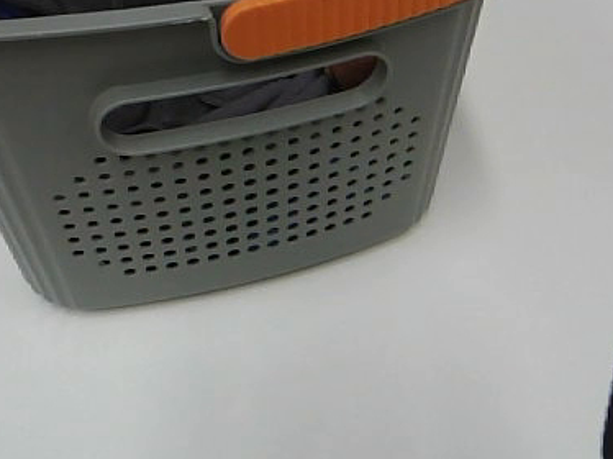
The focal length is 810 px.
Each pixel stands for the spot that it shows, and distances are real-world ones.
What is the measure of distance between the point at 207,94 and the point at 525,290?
209mm

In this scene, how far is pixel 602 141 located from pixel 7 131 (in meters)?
0.363

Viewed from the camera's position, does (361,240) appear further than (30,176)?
Yes

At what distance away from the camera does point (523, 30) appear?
0.582 m

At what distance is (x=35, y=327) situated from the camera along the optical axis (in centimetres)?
42.2

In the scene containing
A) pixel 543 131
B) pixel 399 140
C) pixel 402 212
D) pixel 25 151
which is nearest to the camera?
pixel 25 151

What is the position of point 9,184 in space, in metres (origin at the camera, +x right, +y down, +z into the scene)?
(-0.124, -0.019, 0.335)

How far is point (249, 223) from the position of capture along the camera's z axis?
38.7 cm

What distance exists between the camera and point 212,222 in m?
0.377

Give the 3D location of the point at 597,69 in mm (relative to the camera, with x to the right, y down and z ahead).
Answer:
(198, -109, 554)

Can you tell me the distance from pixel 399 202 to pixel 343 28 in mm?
146

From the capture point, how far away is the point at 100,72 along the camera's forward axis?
0.290 meters

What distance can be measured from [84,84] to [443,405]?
0.226 meters

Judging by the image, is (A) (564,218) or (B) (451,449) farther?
(A) (564,218)

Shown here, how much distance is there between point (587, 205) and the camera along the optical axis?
476 mm

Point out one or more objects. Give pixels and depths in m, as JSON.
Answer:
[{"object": "grey perforated basket", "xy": [245, 184], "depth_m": 0.362}]

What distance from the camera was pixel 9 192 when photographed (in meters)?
0.341

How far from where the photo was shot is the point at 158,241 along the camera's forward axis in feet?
1.246
